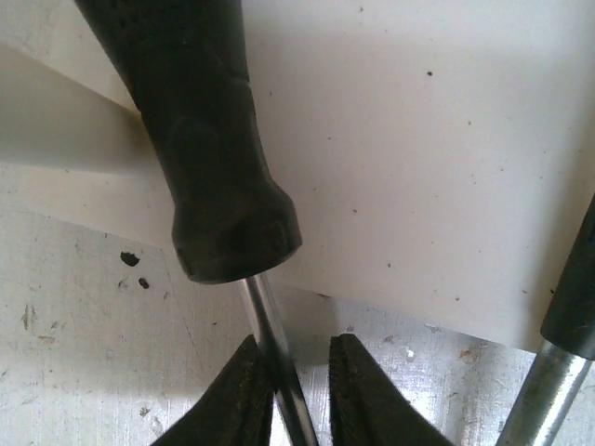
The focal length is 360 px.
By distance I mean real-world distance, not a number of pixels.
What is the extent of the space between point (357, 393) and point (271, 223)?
1.41 inches

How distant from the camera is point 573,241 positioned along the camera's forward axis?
0.282 feet

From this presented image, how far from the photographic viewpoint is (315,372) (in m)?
0.100

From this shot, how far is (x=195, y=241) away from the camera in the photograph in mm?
61

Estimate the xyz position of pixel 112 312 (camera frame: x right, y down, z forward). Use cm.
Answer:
(-5.1, 2.2, 9.5)

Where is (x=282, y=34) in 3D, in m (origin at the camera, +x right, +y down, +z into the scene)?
(-0.005, -0.046, 0.086)

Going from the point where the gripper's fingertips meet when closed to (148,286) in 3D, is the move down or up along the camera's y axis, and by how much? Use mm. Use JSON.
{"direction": "up", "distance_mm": 18}

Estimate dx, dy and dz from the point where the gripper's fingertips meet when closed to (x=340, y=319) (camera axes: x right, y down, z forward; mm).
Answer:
(9, -9, 3)

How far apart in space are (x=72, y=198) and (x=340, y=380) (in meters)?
0.080

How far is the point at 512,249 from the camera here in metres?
0.087

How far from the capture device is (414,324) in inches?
3.94

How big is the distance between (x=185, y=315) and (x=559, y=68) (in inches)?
4.25

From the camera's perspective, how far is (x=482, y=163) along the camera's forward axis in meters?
0.085

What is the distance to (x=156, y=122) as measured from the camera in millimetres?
60

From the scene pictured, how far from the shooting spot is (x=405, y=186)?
0.087m

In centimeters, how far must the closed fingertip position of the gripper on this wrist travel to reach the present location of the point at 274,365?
1.4

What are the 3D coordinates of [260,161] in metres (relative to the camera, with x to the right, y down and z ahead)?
(-0.008, -0.012, 0.064)

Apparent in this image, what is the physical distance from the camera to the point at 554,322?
79 mm

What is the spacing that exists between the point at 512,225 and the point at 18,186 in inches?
4.83

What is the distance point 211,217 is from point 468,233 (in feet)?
0.202

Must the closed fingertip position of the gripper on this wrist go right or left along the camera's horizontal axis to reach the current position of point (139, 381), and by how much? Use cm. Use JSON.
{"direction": "left", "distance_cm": 4.5}

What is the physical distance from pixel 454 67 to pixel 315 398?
3.61 inches
